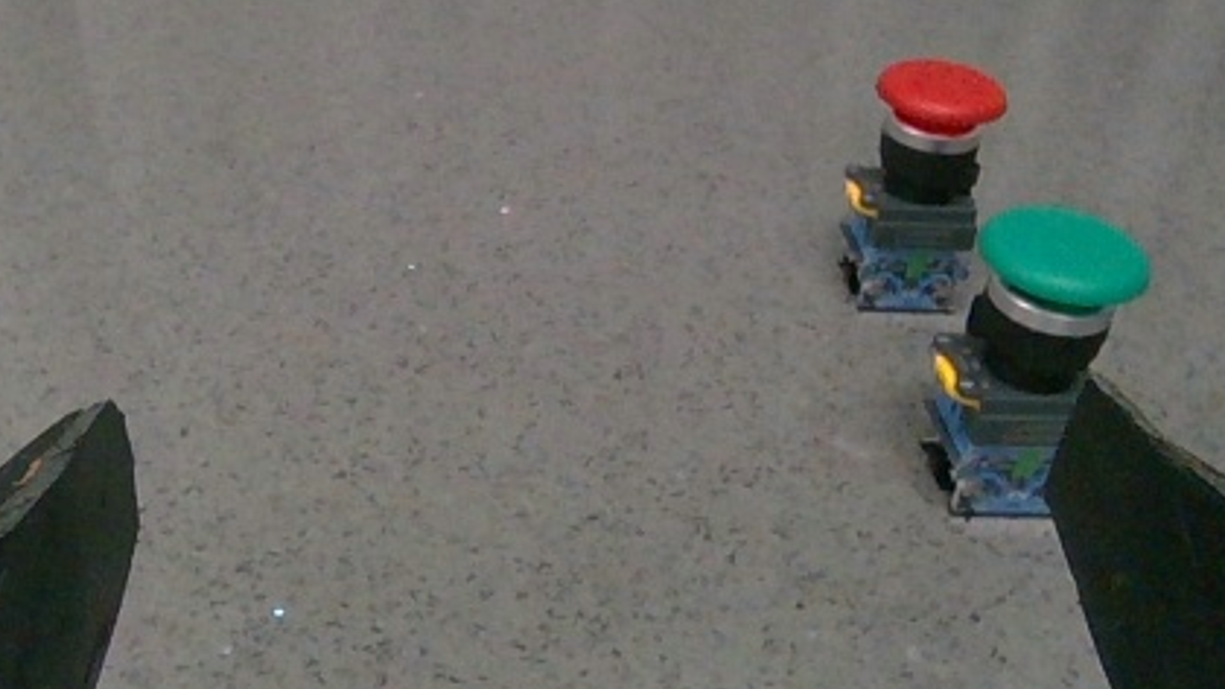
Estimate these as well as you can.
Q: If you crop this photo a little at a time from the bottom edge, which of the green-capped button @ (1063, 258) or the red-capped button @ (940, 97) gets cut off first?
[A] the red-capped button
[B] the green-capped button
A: [B] the green-capped button
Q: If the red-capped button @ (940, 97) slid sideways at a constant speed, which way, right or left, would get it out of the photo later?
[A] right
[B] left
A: [B] left
